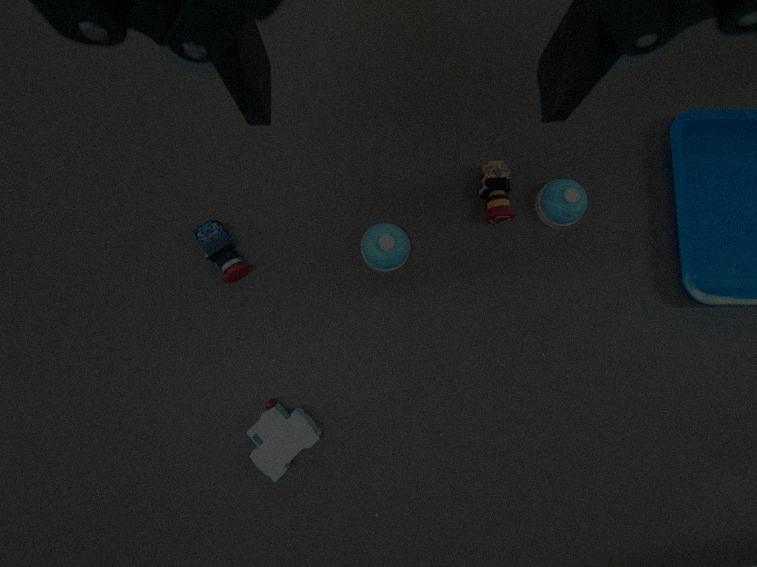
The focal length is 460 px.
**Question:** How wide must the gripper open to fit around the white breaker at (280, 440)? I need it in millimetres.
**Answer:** 84

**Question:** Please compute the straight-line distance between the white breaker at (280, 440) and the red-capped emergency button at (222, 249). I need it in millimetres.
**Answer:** 246

